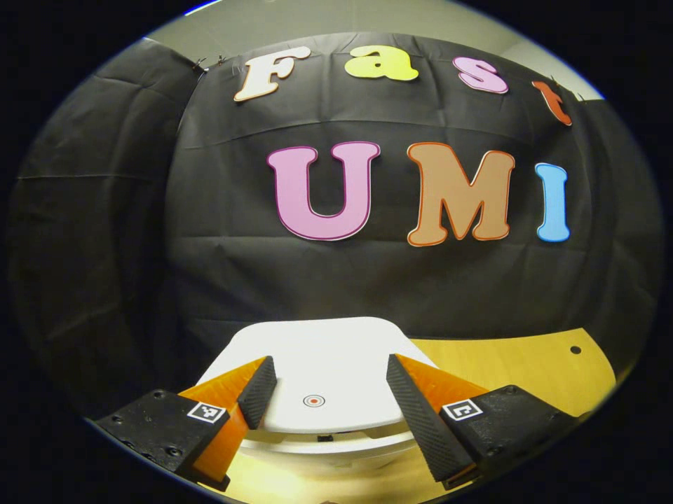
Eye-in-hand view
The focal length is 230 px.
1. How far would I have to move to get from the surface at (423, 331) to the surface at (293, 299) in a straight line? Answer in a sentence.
Between the surface at (423, 331) and the surface at (293, 299), the distance is 440 mm.
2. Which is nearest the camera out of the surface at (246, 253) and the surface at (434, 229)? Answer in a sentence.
Between the surface at (246, 253) and the surface at (434, 229), the lens is nearest to the surface at (434, 229).
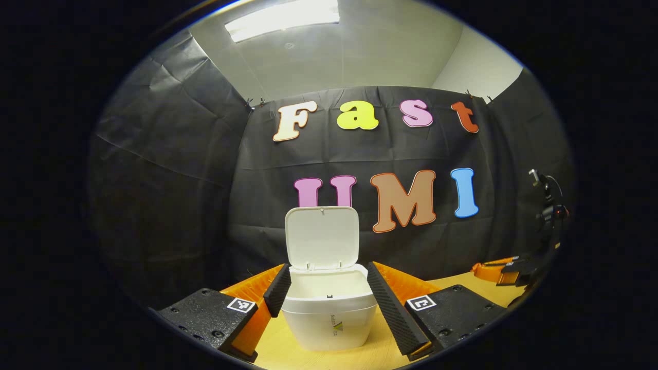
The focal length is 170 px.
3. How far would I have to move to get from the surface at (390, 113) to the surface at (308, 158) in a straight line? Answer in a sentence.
Between the surface at (390, 113) and the surface at (308, 158), the distance is 539 mm.
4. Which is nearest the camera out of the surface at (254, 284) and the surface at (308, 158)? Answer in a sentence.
Between the surface at (254, 284) and the surface at (308, 158), the lens is nearest to the surface at (254, 284).
